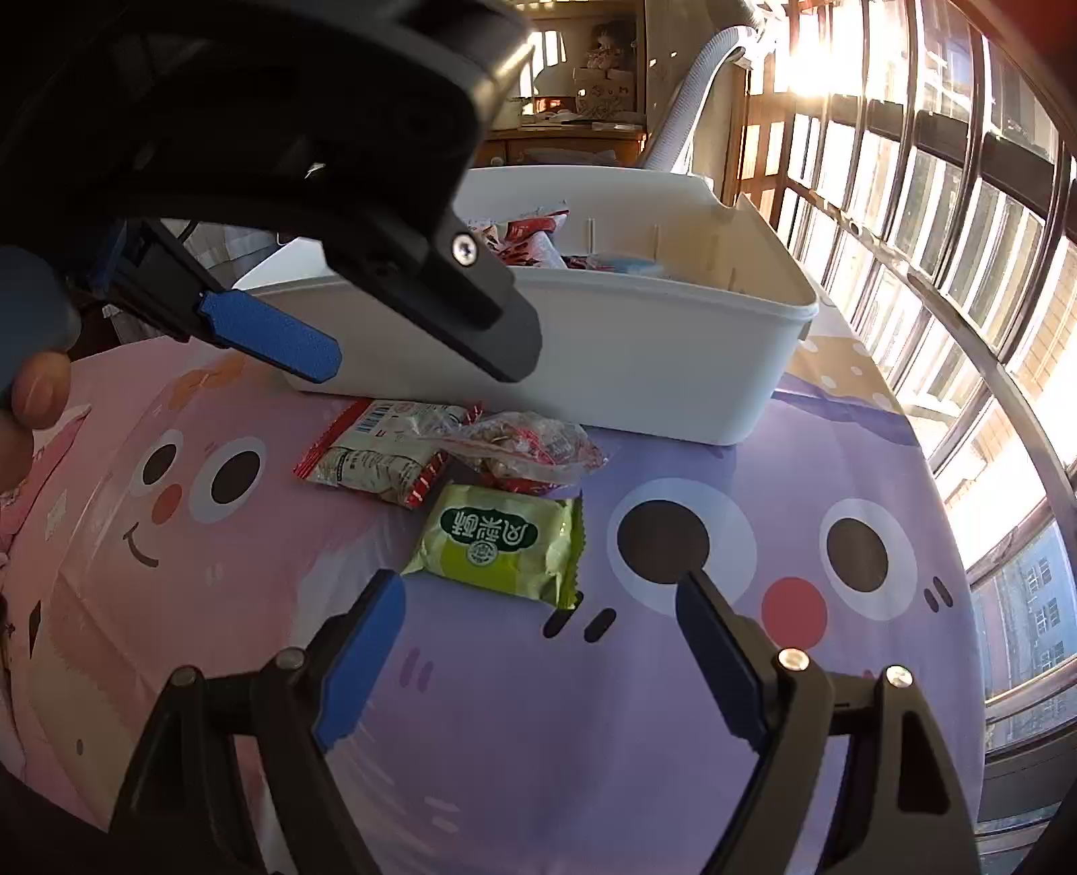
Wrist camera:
The true width of the green packet is 3.9 centimetres.
The length of the green packet is about 6.1 centimetres.
Straight-line distance, the white bin at (686, 357) to the green packet at (506, 542): 10.2 centimetres.
